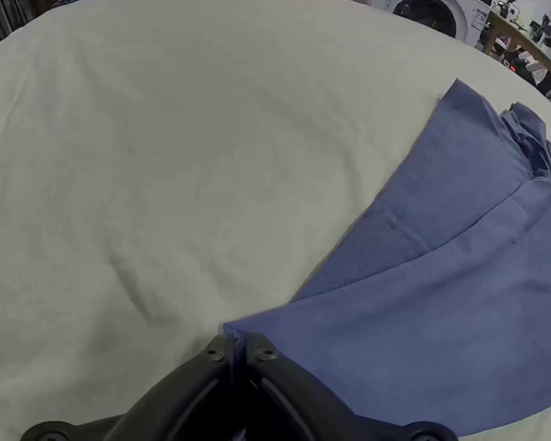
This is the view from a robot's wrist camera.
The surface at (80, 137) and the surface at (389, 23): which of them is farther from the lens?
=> the surface at (389, 23)
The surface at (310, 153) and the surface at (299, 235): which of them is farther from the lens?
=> the surface at (310, 153)
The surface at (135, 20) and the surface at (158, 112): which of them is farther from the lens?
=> the surface at (135, 20)
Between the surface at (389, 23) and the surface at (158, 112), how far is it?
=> approx. 60.5 cm
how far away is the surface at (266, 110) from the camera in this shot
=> approx. 20.3 cm
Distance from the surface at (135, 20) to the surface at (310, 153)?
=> approx. 38.3 cm
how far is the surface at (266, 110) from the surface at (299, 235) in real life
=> approx. 11.3 cm
